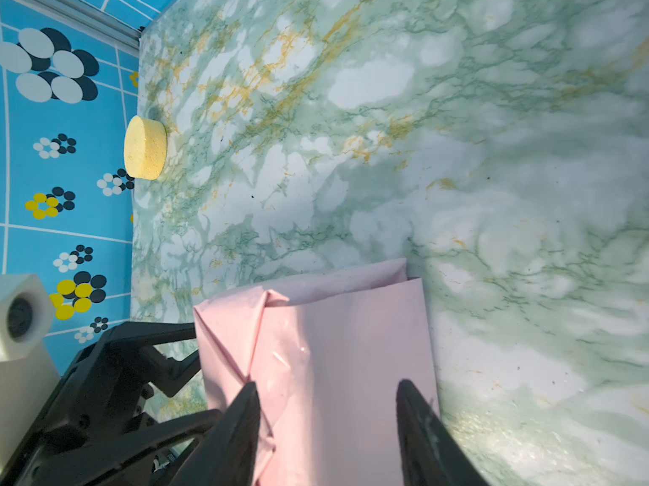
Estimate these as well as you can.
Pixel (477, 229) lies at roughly 195 millimeters from the camera.
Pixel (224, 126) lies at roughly 386 millimeters from the camera.
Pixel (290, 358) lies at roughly 136 millimeters from the camera.
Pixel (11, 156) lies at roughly 510 millimeters from the camera.
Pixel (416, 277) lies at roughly 222 millimeters from the camera.
